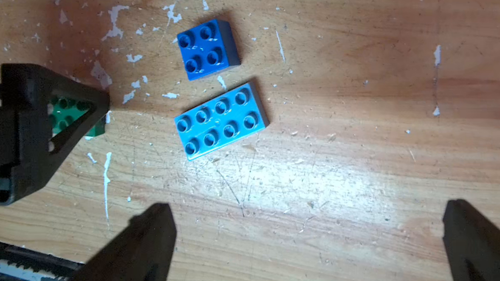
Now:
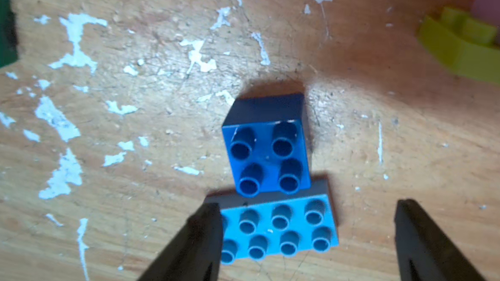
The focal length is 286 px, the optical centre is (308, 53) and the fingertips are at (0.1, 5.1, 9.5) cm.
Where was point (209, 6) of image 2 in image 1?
out of view
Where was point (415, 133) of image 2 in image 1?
[299, 33]
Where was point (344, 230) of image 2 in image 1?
[275, 126]
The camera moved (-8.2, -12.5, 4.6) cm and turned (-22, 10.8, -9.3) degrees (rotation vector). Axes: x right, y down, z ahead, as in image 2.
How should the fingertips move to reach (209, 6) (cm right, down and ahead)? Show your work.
Match in image 1: out of view, so can't triangulate
Depth by eye ≈ 11.5 cm
Right of the camera = (x − centre x) × depth / focal length = (209 − 308) × 11.5 / 286 = -4.0 cm
Down from the camera = (y − centre y) × depth / focal length = (6 − 53) × 11.5 / 286 = -1.9 cm
Offset = (right, down, depth) − fingertips = (-4.0, -1.9, 11.5) − (0.1, 5.1, 9.5) = (-4.1, -7.0, 2.0) cm
Is that point where the fingertips would close? no
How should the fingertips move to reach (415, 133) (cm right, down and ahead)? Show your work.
Match in image 1: (299, 33)
Lens distortion: small
Without the rotation = (299, 33) rotated by (22, -10.8, 9.3) degrees = (253, -95)
Parallax in y = -95 − 133 = -228 px
Pixels from centre = -95 − 53 = -148 px
Depth = (focal length × move down − pixels from centre × move ahead) / parallax = (286 × (-12.5) − (-148) × 4.6) / (-228) = (-3575 − (-680.8)) / (-228) = -2894.2 / (-228) = 12.7 cm
Right of the camera ≈ 4.8 cm
Down from the camera ≈ 3.3 cm
Offset = (right, down, depth) − fingertips = (4.8, 3.3, 12.7) − (0.1, 5.1, 9.5) = (4.7, -1.8, 3.2) cm
Is that point where the fingertips would close? no
